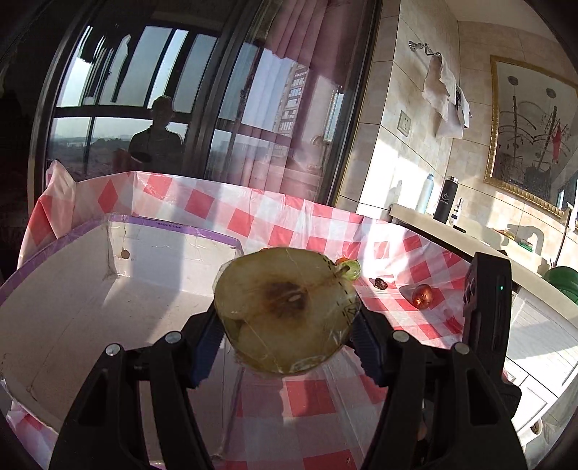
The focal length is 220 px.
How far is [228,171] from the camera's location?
2.224 ft

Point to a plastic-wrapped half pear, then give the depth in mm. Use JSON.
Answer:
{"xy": [285, 307], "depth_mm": 92}

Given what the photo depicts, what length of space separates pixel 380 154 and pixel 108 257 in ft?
2.83

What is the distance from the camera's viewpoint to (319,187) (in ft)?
2.90

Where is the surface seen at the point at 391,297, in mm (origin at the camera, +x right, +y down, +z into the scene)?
(277, 157, 538)

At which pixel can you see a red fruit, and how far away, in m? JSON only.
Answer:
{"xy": [421, 296], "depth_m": 0.486}

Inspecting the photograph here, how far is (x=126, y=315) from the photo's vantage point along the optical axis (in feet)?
0.83

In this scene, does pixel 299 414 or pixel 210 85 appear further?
pixel 210 85

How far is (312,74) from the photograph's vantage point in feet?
2.15

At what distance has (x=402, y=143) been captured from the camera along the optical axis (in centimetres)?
77.5

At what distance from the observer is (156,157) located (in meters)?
0.52

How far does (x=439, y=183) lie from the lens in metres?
1.09

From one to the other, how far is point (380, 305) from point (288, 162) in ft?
1.95

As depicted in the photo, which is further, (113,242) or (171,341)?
(113,242)

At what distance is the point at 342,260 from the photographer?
611mm

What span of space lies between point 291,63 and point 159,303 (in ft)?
2.62

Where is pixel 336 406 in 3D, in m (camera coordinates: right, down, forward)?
(0.060, 0.210, 0.217)

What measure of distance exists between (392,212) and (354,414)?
81.3cm

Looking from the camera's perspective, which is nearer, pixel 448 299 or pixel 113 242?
pixel 113 242
